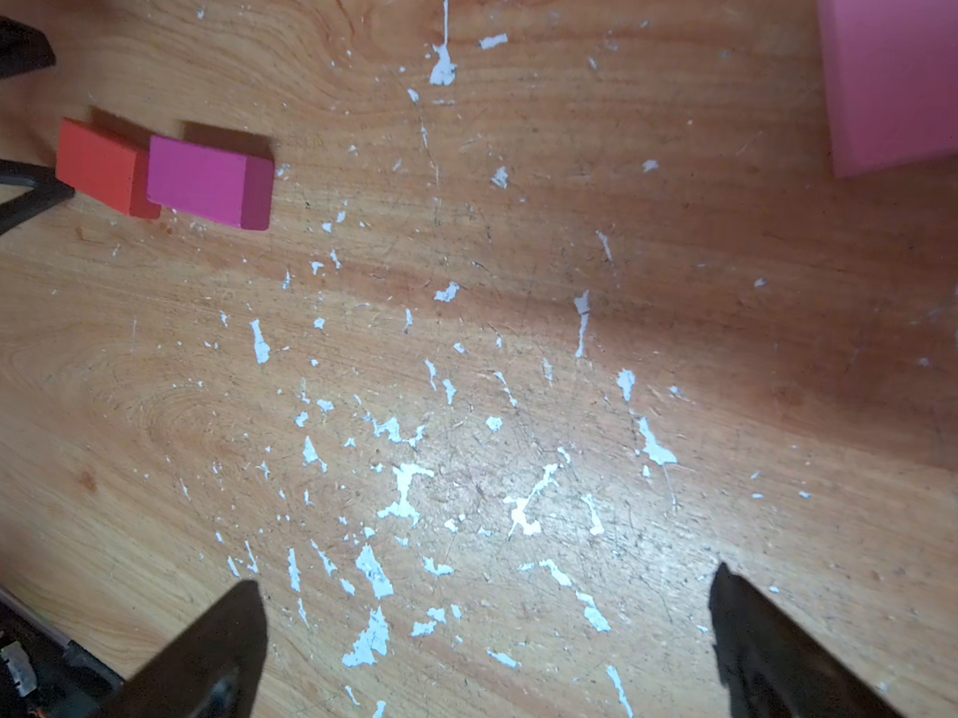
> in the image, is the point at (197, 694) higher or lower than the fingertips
Lower
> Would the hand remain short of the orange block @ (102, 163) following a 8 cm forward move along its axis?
Yes
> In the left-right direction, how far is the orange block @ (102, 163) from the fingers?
19.5 cm left
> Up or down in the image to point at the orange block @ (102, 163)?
Up
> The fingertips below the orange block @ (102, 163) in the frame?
Yes
